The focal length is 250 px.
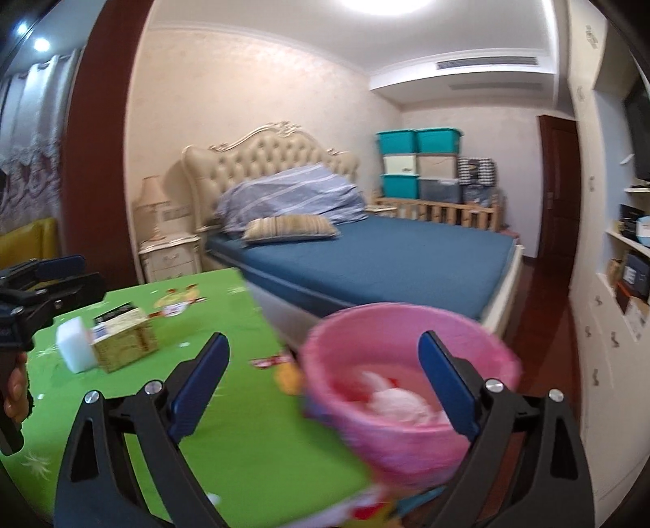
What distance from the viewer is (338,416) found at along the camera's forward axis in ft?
0.59

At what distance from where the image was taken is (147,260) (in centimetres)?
138.9

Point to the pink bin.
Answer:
(406, 390)

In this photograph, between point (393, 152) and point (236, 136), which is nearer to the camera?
point (236, 136)

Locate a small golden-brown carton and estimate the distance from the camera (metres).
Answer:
(122,337), 0.230 metres

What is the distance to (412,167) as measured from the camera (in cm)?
298.5

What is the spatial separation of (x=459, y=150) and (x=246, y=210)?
2.71 metres

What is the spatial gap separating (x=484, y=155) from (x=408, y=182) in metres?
1.36

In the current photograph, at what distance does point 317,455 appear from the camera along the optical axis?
161 millimetres

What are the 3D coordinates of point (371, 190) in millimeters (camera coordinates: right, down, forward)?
(648, -1084, 3353)

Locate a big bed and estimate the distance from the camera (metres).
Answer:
(386, 260), 1.047 metres

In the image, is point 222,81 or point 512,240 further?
point 222,81

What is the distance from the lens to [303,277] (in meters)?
0.99

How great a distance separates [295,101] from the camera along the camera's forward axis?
230.6cm

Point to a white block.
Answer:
(75, 345)

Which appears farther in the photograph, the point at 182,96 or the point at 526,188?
the point at 526,188

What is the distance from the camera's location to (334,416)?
18.3cm

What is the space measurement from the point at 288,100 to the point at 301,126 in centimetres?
34.7

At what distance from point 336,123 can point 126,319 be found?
3136 millimetres

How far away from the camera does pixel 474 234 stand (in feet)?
5.20

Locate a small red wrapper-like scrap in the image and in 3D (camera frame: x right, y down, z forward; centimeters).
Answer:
(268, 362), at (-6.6, 11.1, 27.7)

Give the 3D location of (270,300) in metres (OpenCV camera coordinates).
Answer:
(-0.260, 0.159, 1.187)
